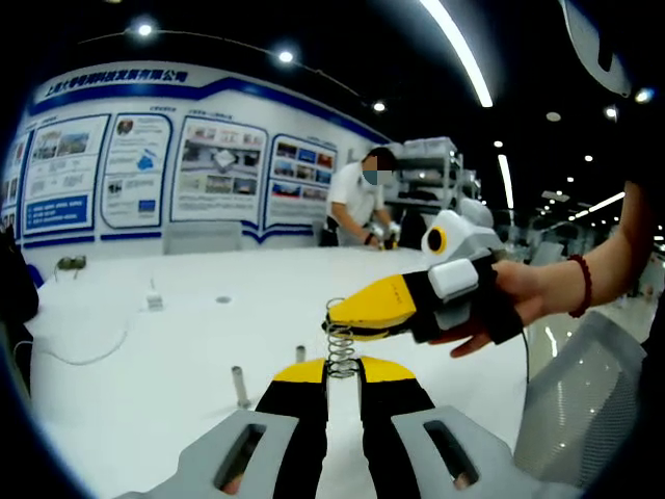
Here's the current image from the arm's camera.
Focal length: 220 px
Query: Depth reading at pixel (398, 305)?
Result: About 12.0 centimetres.
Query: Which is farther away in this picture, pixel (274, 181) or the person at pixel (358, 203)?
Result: That's pixel (274, 181).
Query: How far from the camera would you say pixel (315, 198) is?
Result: Estimated at 273.3 centimetres.
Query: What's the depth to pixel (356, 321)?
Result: 11.8 centimetres from the camera.
